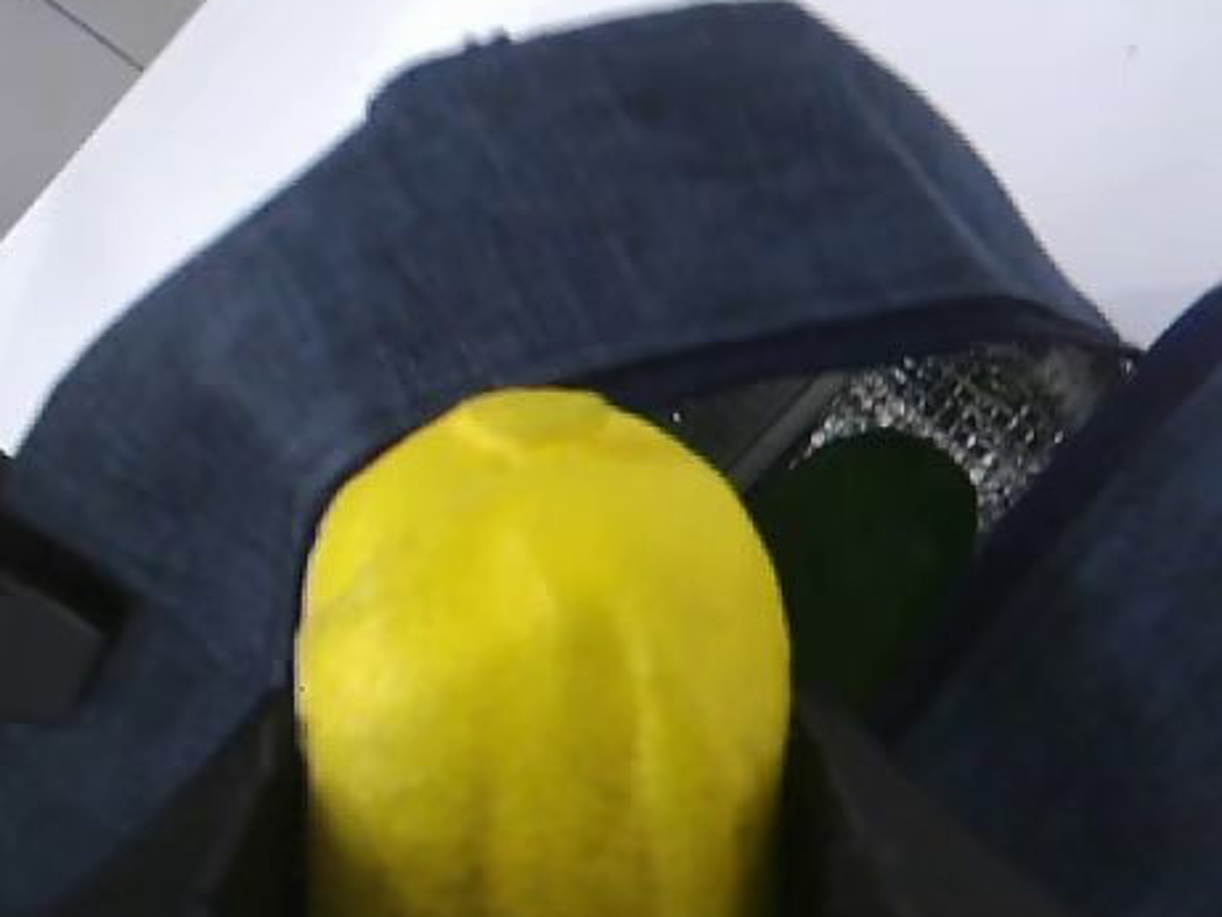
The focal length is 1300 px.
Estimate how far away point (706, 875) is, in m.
0.097
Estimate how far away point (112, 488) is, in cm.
14.7
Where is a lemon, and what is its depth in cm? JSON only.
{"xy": [542, 634], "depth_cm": 9.4}
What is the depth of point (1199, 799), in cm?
13.3
